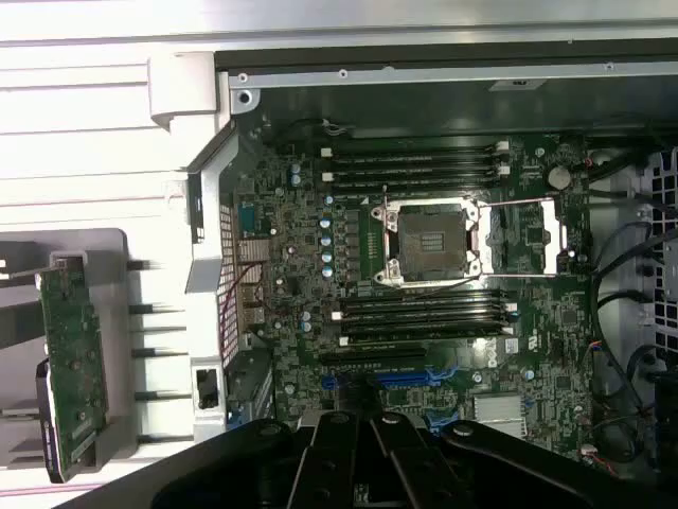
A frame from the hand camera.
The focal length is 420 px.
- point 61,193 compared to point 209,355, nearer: point 209,355
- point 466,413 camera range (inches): 14.4
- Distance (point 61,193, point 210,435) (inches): 11.2
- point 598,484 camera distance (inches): 3.1
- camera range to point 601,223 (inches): 14.6
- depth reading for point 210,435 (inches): 8.2
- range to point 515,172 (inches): 14.2
